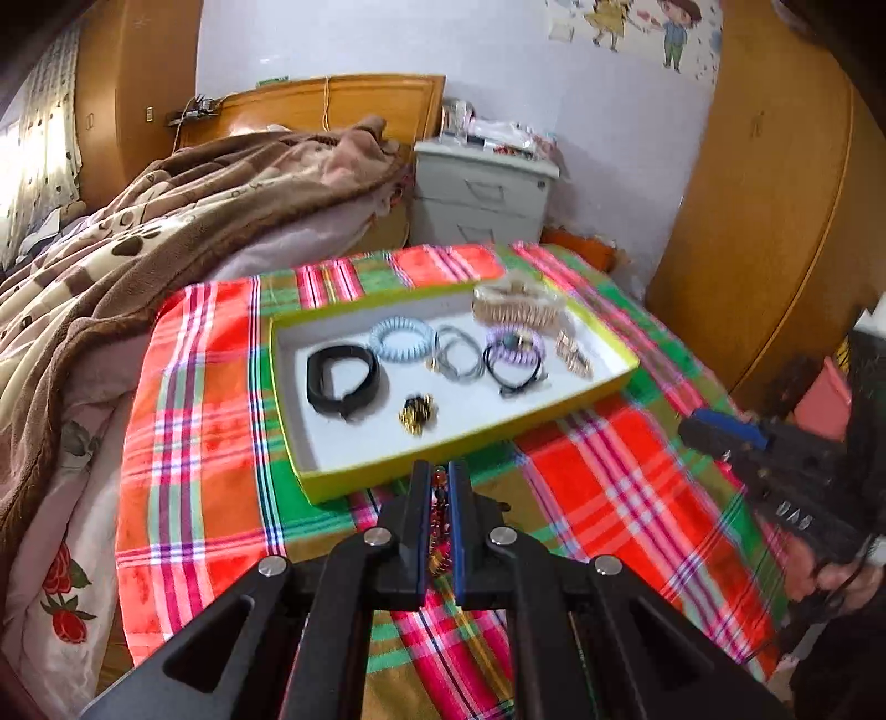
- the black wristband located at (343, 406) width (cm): 5.1
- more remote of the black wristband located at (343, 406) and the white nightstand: white nightstand
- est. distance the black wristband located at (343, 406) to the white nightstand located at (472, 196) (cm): 83.8
